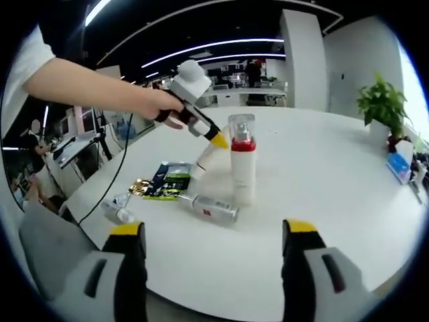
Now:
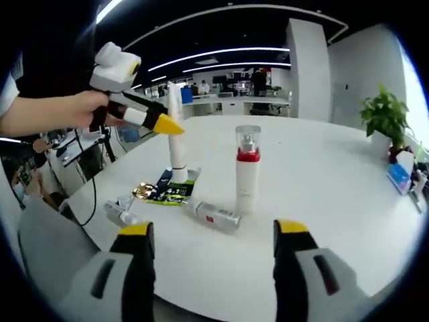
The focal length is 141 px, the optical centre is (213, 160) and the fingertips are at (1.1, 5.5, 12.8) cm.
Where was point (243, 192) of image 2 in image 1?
[240, 183]
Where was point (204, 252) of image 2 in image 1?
[201, 247]
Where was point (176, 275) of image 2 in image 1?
[173, 271]
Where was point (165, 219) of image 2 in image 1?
[162, 214]
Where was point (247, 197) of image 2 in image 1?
[244, 188]
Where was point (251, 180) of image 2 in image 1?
[247, 170]
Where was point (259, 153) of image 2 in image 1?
[254, 142]
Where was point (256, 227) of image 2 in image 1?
[254, 219]
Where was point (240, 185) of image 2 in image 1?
[236, 176]
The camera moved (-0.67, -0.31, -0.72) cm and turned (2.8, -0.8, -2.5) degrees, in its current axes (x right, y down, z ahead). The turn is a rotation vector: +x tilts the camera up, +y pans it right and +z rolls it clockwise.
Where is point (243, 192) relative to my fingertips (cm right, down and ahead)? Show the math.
In image 1: (240, 183)
Lens distortion: small
Corrected for the turn = (240, 183) rotated by (-2.8, 0.8, 2.5) degrees = (241, 191)
Parallax in x = 241 - 243 = -2 px, too small to triangulate
Depth by eye: about 23.8 cm
Right of the camera: about 5.3 cm
Down from the camera: about 5.6 cm
From the fingertips = (right, down, depth) - fingertips = (5.3, 5.6, 23.8) - (1.1, 5.5, 12.8) = (4.2, 0.1, 11.0) cm
Between the fingers? no
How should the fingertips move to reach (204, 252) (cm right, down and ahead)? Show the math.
In image 1: (201, 247)
Lens distortion: too large to triangulate
Depth by eye: about 19.5 cm
Right of the camera: about -1.5 cm
Down from the camera: about 15.2 cm
From the fingertips = (right, down, depth) - fingertips = (-1.5, 15.2, 19.5) - (1.1, 5.5, 12.8) = (-2.6, 9.7, 6.7) cm
Between the fingers? no
